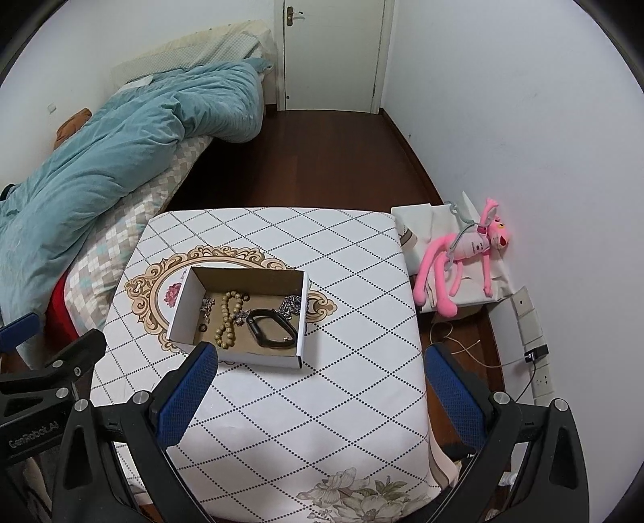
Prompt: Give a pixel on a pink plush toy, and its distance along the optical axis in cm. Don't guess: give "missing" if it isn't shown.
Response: <462, 257>, 75 cm

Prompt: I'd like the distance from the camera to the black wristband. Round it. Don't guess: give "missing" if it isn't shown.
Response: 36 cm

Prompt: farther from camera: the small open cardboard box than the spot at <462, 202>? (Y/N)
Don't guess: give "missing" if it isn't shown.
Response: N

